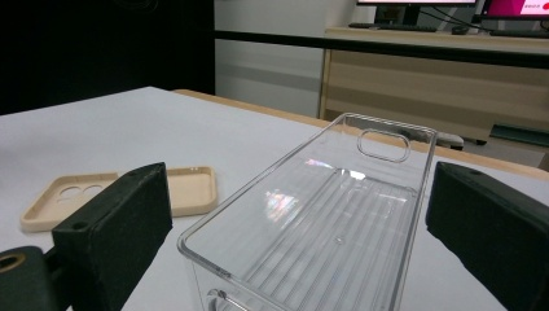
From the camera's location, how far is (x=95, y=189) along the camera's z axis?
295 millimetres

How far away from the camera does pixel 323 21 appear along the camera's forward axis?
4.562 feet

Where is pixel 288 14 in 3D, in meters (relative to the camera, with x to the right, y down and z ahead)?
(0.075, -0.734, 1.469)

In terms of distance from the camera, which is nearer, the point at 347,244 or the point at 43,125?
the point at 347,244

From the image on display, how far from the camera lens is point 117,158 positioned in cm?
36.0

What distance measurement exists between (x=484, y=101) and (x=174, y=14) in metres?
1.526

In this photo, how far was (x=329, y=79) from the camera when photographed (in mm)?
1533

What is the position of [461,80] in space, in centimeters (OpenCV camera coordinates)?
(81.1, -31.9, 120.6)

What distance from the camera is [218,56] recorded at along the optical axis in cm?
185.2

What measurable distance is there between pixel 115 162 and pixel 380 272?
1.053 ft

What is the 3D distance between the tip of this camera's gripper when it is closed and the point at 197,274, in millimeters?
66

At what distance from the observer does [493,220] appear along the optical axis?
2.80 inches

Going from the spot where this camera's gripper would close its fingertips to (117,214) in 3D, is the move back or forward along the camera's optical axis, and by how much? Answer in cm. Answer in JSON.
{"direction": "back", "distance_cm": 4.8}

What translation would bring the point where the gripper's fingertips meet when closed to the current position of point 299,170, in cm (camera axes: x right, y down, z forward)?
(1.4, 0.7, 13.8)

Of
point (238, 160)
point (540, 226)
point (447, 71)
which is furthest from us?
point (447, 71)

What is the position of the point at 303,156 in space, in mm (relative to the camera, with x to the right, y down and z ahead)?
(27, 1, 251)

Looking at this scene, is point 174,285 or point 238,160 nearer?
point 174,285

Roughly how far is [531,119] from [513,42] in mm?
321

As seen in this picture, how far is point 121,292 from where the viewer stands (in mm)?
66

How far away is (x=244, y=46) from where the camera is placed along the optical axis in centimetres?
172.3

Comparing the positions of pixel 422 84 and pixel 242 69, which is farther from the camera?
pixel 242 69

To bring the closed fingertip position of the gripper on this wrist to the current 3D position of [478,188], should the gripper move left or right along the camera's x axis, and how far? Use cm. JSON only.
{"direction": "right", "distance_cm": 4.8}

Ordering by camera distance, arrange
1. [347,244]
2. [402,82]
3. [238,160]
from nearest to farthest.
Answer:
[347,244]
[238,160]
[402,82]

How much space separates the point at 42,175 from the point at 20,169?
0.126 ft

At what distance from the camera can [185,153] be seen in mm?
379

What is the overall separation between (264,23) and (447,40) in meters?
0.903

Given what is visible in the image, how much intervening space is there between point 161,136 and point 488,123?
135.8cm
